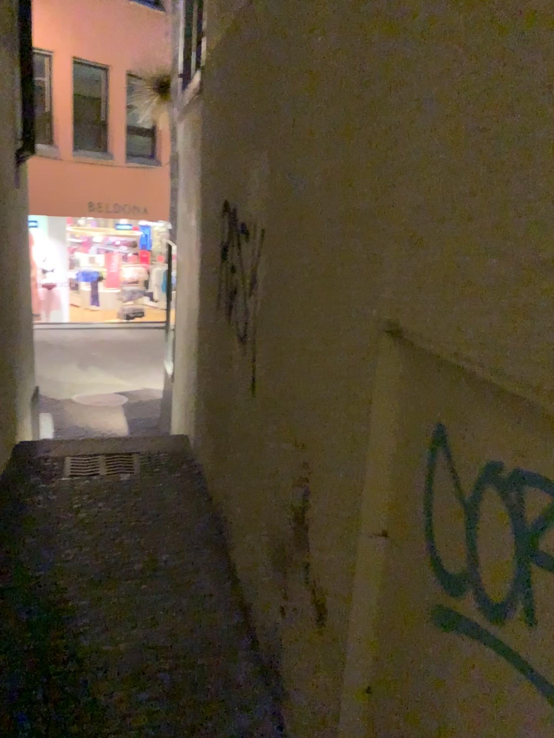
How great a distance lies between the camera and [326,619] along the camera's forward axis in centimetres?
167

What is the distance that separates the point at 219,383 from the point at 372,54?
89.1 inches

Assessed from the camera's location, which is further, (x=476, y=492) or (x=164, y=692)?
(x=164, y=692)

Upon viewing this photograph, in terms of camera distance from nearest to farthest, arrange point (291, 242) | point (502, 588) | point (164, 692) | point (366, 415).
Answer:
point (502, 588) → point (366, 415) → point (291, 242) → point (164, 692)

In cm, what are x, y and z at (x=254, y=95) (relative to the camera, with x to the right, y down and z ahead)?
(-9, -106, 245)

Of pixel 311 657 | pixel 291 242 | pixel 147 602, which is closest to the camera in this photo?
pixel 311 657

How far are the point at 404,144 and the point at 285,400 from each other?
41.3 inches

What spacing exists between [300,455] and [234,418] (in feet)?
3.44

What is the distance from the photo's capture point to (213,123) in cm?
343

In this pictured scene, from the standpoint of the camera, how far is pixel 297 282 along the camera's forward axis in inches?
74.7

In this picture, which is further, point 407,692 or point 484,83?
point 407,692

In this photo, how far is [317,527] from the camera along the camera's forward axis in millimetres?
1701

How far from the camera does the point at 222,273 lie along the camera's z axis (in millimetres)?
3219

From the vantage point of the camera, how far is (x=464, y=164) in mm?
1004

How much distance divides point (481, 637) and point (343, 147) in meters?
1.10

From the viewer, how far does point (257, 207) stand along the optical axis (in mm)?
2432

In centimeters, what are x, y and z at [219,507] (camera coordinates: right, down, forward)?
(-33, 85, 356)

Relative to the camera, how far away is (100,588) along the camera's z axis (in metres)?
2.88

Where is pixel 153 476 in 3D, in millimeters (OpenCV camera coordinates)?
(-838, 783, 4188)

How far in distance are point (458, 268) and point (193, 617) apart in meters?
2.20

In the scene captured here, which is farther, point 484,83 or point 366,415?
point 366,415

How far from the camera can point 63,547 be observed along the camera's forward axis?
3.22m

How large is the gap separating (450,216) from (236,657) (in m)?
2.04
